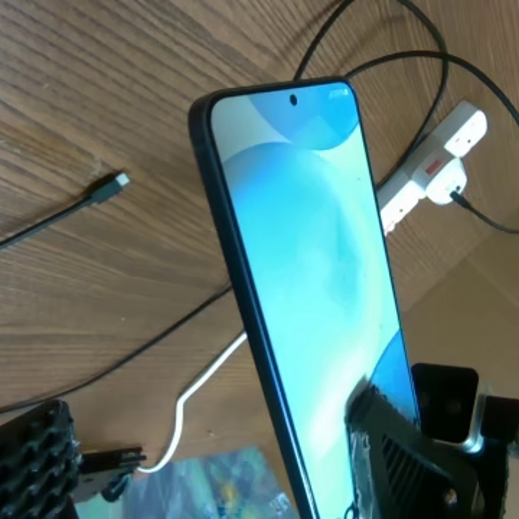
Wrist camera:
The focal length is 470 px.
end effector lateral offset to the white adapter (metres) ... 0.139 right
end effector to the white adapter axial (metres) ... 0.414
